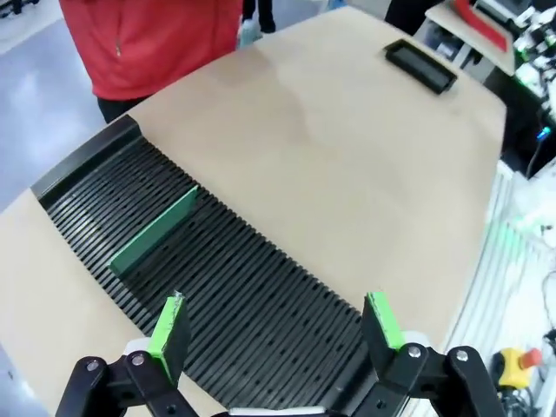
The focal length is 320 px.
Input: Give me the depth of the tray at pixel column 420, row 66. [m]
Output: 0.698 metres
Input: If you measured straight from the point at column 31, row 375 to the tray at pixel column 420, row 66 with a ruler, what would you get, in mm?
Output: 980 millimetres
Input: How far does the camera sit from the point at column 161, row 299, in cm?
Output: 31.5 centimetres
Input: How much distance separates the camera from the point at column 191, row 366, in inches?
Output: 11.2 inches
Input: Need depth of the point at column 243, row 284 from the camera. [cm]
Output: 34.0 centimetres
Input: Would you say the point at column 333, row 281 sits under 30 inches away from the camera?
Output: Yes
